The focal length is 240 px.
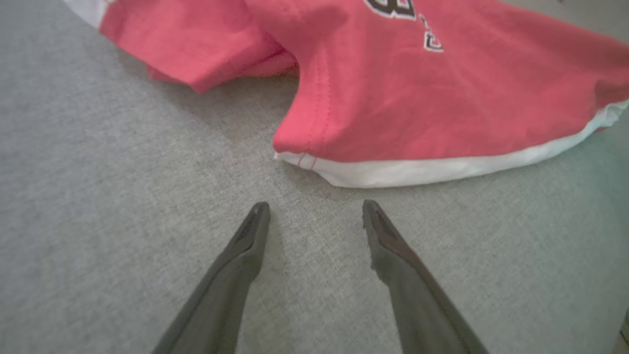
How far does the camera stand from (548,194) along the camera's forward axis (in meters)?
0.16

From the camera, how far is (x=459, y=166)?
13.1 cm

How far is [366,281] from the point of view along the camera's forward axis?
0.11m

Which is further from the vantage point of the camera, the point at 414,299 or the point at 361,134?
the point at 361,134

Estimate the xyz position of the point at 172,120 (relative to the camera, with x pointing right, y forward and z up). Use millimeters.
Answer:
(-70, 117, 33)

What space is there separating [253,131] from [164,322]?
0.296 feet

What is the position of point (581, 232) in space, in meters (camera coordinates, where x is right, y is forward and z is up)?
(0.189, 0.159, -0.032)

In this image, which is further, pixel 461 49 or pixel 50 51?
pixel 461 49

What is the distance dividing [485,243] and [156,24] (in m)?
0.20

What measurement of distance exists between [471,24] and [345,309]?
8.21 inches

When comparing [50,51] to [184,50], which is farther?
[50,51]

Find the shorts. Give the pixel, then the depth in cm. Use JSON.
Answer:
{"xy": [417, 108], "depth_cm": 11.0}

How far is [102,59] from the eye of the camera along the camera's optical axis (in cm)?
12.6

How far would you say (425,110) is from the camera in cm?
11.3

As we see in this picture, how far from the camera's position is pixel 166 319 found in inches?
3.38

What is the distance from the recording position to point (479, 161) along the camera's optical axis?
0.444 ft

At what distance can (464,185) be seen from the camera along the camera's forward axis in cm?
14.3

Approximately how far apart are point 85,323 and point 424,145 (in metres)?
0.16
